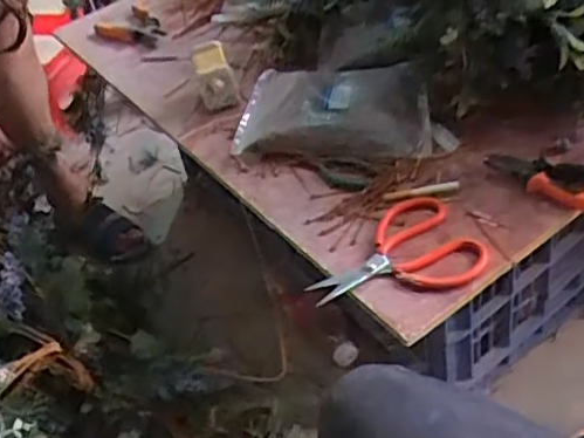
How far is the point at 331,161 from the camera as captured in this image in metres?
0.861

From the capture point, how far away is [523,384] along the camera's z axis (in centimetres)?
108.3

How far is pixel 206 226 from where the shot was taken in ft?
5.279

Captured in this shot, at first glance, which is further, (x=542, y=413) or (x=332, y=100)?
(x=542, y=413)

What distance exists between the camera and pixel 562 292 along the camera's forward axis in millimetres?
1138

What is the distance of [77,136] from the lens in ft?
5.193

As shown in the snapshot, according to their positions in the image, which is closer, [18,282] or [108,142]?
[18,282]

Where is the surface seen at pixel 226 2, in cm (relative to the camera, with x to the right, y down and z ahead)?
(-11.0, -36.2, 116.4)

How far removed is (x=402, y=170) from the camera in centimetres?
84.4

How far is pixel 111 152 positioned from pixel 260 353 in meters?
0.644

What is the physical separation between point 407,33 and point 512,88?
0.156m

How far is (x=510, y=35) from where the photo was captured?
0.775m

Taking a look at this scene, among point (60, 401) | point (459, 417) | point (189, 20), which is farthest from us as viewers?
point (189, 20)

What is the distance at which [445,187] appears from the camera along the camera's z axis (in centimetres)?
79.7

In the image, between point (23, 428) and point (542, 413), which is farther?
point (542, 413)

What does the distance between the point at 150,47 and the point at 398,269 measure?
1.976 feet

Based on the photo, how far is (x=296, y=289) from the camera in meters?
1.173

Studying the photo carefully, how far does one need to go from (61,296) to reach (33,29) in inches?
24.95

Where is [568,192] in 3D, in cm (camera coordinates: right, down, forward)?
(30.1, -2.9, 73.9)

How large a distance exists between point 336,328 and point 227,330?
262mm

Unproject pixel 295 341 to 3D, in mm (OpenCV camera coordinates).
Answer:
(6, 208, 1174)

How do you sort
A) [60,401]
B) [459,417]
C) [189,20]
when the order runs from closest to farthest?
[459,417], [60,401], [189,20]

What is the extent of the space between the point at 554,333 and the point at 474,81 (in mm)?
494
